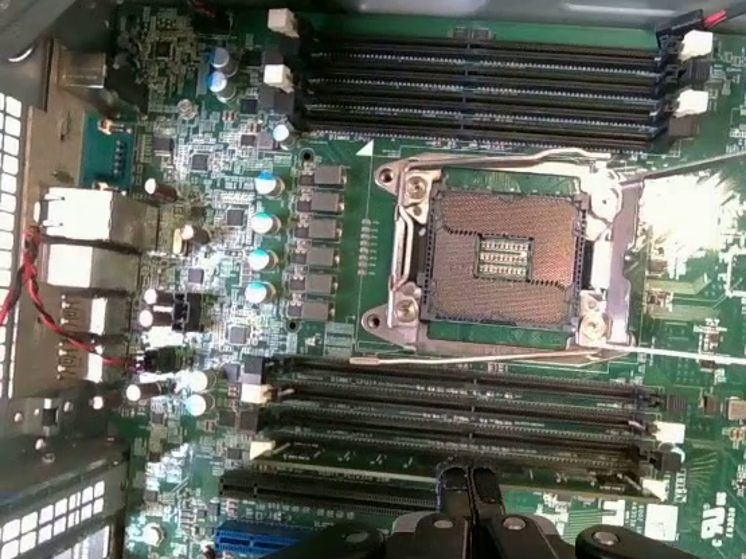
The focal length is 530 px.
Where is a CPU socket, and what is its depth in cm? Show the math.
Pixel: (506, 257)
Endpoints: (421, 249), (581, 268)
Size in the image = √((581 − 421)² + (268 − 249)²) = 161 px
True size ≈ 6.0 cm
Distance from the camera = focal length × true size / size in the image = 530 × 6.0 / 161 = 19.8 cm
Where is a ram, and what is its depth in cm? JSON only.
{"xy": [356, 466], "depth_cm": 18.5}
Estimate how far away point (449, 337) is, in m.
0.20
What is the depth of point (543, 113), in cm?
19.6
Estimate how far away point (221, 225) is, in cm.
20.8
